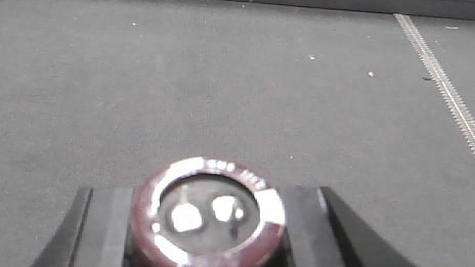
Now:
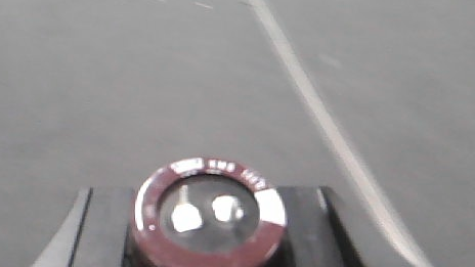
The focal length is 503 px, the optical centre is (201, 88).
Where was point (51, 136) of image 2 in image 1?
[42, 163]
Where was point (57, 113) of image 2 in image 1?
[47, 137]
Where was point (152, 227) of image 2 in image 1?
moved
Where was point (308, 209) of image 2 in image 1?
on the gripper
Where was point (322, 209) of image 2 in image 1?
on the gripper
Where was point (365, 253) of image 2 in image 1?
on the gripper
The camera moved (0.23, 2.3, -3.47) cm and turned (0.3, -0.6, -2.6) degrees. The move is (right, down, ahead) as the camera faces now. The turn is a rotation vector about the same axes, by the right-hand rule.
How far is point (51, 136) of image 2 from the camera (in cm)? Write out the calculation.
Match in image 1: (42, 163)
Lens distortion: small
With the camera's turn undone = (42, 163) rotated by (-0.3, 0.6, 2.6) degrees = (44, 158)
Shift in y = 158 - 136 = 22 px
Pixels from centre = 158 - 88 = 70 px
Depth = (focal length * move down - pixels from centre * move ahead) / shift = (503 * 2.3 - 70 * (-3.47)) / 22 = (1156.9 - (-242.9)) / 22 = 1399.8 / 22 = 63.6 cm
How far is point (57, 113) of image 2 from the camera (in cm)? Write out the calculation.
Match in image 1: (47, 137)
Lens distortion: small
With the camera's turn undone = (47, 137) rotated by (-0.3, 0.6, 2.6) degrees = (51, 133)
Shift in y = 133 - 113 = 20 px
Pixels from centre = 133 - 88 = 45 px
Depth = (focal length * move down - pixels from centre * move ahead) / shift = (503 * 2.3 - 45 * (-3.47)) / 20 = (1156.9 - (-156.15)) / 20 = 1313.05 / 20 = 65.7 cm
